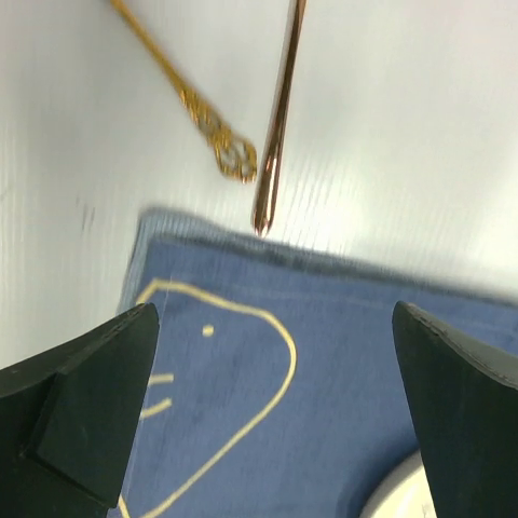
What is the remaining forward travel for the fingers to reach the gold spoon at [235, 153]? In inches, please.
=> about 3.9 inches
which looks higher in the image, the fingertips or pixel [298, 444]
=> the fingertips
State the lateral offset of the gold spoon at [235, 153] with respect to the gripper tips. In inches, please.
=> left by 0.8 inches
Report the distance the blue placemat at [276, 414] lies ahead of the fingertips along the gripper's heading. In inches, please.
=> about 0.8 inches
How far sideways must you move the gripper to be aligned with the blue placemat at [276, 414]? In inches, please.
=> right by 0.1 inches
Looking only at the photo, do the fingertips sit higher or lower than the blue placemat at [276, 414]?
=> higher
